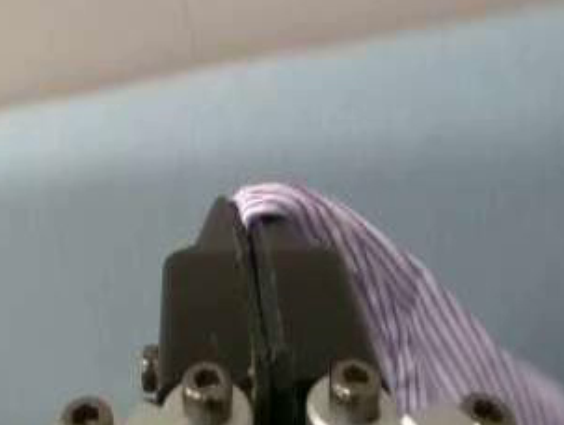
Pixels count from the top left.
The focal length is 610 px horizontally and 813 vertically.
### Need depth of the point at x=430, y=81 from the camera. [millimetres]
about 467 millimetres

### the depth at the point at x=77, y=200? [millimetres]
about 618 millimetres

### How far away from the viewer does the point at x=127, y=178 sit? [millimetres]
about 585 millimetres

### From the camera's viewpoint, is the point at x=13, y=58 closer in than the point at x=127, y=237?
no

